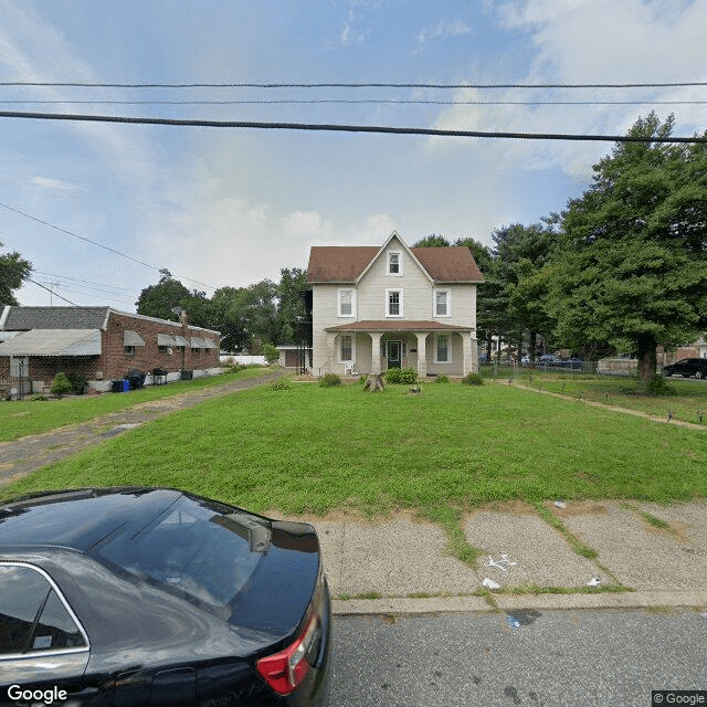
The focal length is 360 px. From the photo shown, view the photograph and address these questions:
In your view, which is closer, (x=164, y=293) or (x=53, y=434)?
(x=53, y=434)

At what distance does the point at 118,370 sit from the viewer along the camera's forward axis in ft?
68.5

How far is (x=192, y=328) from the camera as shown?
1230 inches

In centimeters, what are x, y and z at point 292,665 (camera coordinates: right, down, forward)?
(-30, 155, 177)

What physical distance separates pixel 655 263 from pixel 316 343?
55.7ft

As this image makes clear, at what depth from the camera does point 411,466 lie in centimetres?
634

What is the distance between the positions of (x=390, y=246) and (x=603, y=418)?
15.9 meters

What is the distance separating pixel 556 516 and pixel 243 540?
4.25 meters

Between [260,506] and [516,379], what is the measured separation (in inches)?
851

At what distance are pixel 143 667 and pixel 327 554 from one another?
8.41 ft

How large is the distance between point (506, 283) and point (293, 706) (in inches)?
1489

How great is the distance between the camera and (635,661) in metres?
2.58

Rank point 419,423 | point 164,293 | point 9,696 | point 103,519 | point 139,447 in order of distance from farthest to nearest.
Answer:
point 164,293
point 419,423
point 139,447
point 103,519
point 9,696

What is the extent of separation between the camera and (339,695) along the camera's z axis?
238 cm

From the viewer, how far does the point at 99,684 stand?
1571 mm

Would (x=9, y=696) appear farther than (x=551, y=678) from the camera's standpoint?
No

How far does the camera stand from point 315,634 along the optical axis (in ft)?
6.68

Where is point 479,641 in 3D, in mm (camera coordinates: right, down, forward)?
(988, 2248, 2797)

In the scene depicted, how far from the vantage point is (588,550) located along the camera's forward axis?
3.98 metres

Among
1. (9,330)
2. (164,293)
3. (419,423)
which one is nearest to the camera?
(419,423)

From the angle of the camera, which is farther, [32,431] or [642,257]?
[642,257]

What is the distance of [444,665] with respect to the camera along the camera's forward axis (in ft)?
8.49

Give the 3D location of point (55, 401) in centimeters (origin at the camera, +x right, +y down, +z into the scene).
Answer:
(-1399, 226, 1683)
